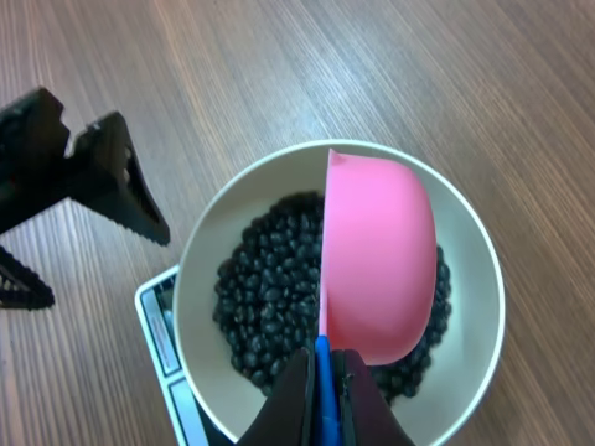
the move, not forward, that aims the claw at the scale at (185, 419), in centimeters?
=> 10.2 centimetres left and 17.3 centimetres down, then it's aligned.
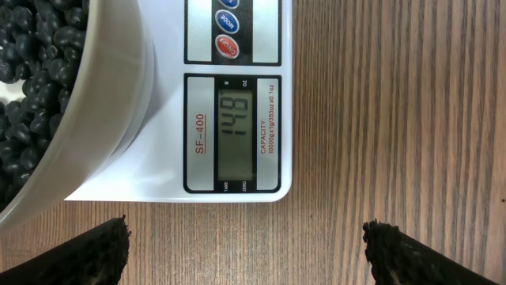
the move, not forward, that aims the claw at the bowl at (77, 141), in centimeters?
=> 5.6 centimetres left and 3.7 centimetres up, then it's aligned.
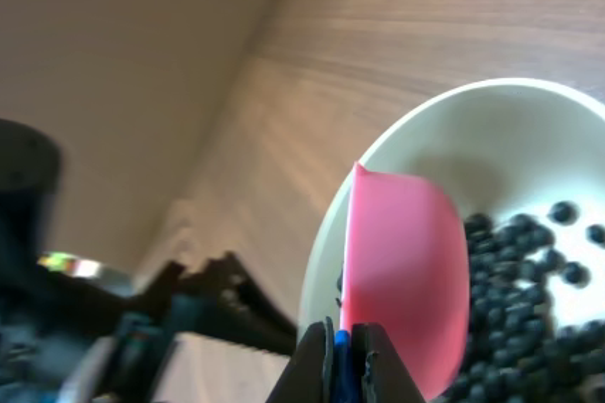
the move, not forward, that aims the claw at the pink scoop at (407, 261), in centimeters?
=> 1.5 centimetres right and 0.2 centimetres up, then it's aligned.
